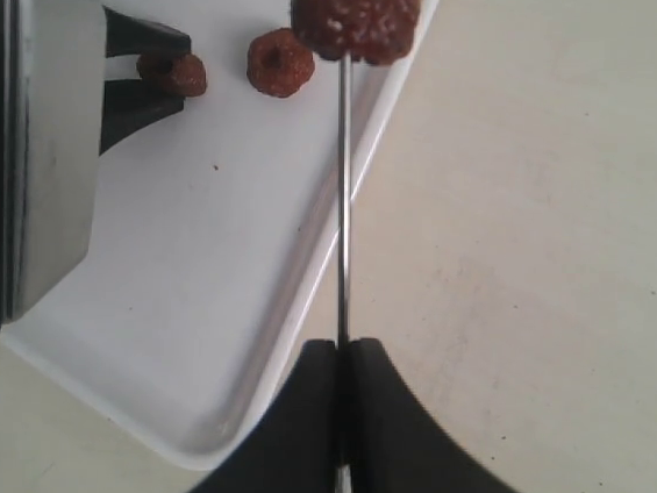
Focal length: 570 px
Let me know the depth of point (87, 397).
about 269 millimetres
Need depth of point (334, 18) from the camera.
about 95 millimetres
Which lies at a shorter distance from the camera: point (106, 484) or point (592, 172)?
point (592, 172)
